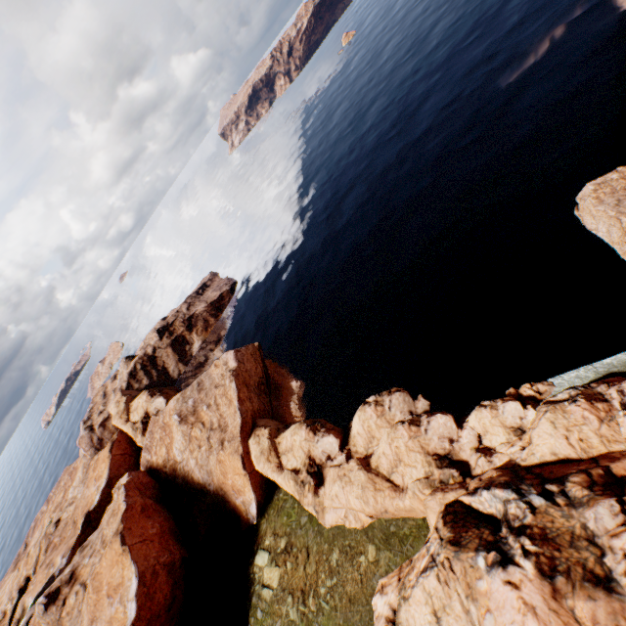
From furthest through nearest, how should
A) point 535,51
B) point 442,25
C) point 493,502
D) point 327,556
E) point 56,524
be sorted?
point 442,25
point 56,524
point 535,51
point 327,556
point 493,502

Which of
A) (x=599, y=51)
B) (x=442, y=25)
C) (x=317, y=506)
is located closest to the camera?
(x=317, y=506)

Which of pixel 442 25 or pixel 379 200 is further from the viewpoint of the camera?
pixel 442 25

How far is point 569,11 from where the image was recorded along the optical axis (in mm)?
41656

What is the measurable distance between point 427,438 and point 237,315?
173ft

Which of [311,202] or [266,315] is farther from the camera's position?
[311,202]

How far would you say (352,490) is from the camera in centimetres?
2700

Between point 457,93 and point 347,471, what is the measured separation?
2310 inches

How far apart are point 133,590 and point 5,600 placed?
5637 cm

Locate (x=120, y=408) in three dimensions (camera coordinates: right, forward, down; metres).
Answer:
(-41.30, 67.25, 20.49)

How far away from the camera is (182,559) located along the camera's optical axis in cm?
3681

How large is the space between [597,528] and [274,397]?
37980 millimetres

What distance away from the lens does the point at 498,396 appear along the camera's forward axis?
25.9 meters

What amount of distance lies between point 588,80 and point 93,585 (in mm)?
77392

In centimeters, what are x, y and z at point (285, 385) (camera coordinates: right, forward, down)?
(-413, 4634, 1079)

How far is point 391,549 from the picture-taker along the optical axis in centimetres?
2373

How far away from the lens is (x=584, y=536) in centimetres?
1375

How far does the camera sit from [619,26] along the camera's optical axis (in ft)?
114

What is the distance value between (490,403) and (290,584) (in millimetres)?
23531

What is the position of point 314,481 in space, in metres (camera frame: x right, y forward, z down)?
(0.14, 30.16, 16.26)

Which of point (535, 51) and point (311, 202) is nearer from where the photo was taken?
point (535, 51)

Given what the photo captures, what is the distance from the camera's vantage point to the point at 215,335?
241 ft

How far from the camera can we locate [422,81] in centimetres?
6144
